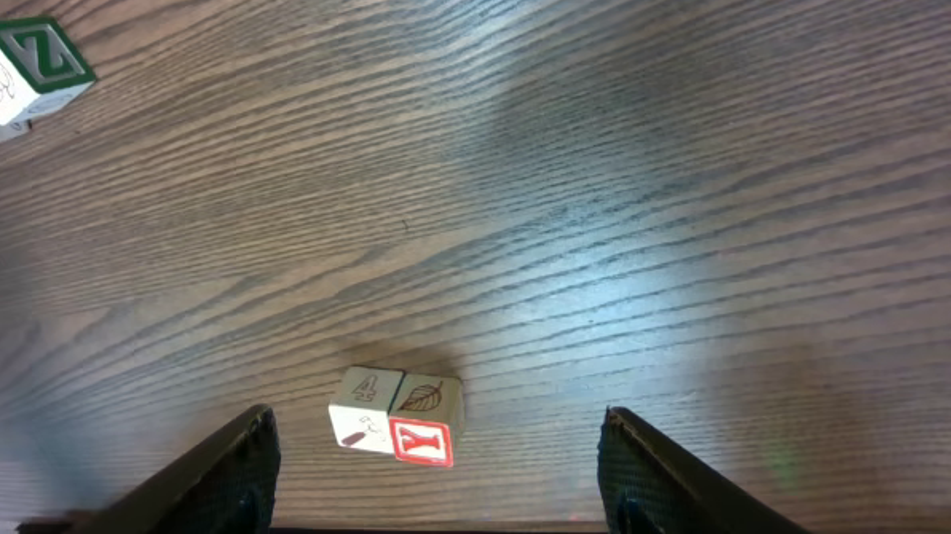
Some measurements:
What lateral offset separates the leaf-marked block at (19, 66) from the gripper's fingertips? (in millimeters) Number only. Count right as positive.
-161
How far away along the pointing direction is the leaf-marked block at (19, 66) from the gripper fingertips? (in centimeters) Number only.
13.6
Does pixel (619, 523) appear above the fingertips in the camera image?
no
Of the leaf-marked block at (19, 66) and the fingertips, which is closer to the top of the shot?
the leaf-marked block at (19, 66)
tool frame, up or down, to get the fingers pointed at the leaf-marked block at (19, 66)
up
